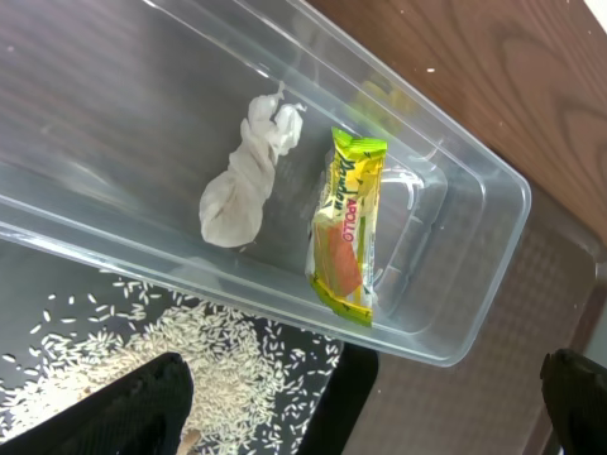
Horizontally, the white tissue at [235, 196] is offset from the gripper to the left.
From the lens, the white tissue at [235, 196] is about two hundred forty-seven millimetres away.
